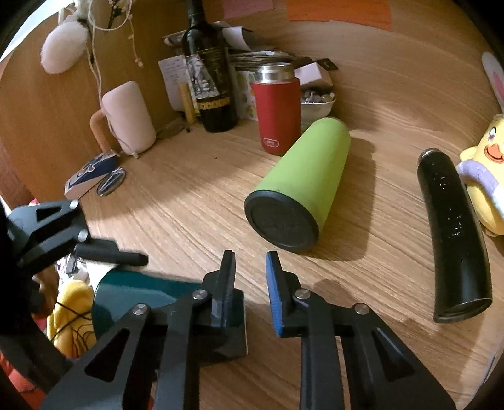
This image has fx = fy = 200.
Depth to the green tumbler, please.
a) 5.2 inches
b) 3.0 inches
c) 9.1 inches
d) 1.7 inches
a)

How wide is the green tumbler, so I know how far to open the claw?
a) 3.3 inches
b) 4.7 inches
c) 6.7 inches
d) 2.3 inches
d)

